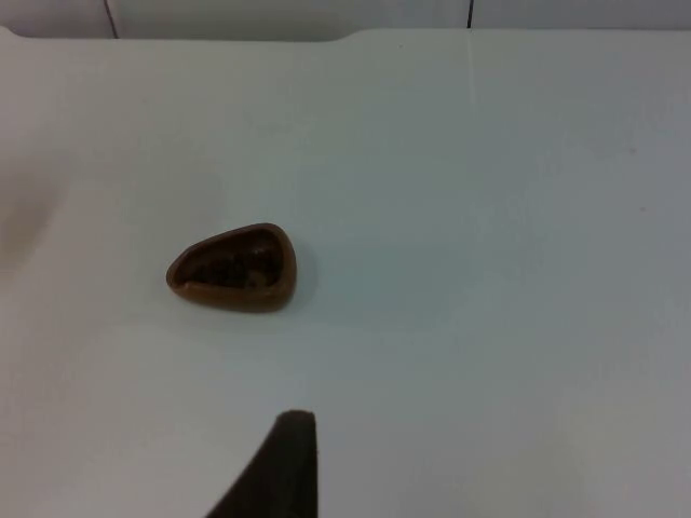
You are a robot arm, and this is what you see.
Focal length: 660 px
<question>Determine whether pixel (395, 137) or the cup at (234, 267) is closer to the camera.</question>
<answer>the cup at (234, 267)</answer>
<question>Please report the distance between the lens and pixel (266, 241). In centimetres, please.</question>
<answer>50.3 cm</answer>
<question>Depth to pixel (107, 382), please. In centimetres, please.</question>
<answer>44.8 cm</answer>
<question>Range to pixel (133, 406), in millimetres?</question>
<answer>436 mm</answer>
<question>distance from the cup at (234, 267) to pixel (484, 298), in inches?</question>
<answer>7.5 in</answer>
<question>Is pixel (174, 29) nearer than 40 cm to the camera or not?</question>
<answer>nope</answer>
